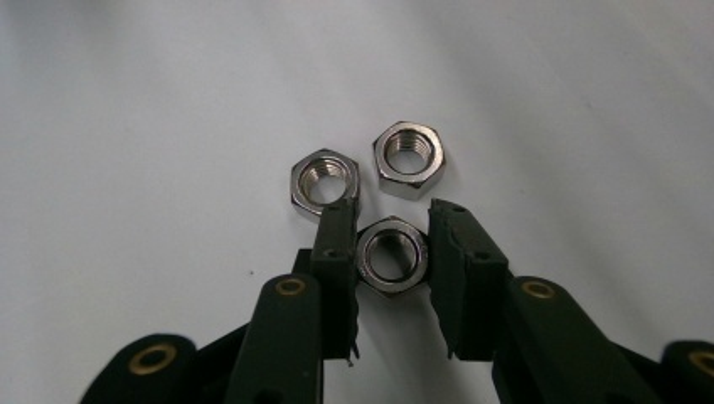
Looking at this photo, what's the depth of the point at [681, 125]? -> I'd say 12.4 cm.
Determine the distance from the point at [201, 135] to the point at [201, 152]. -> That's roughly 0.7 cm.
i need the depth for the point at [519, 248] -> I'd estimate 11.2 cm.
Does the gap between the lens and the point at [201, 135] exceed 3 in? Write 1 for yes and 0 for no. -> 1
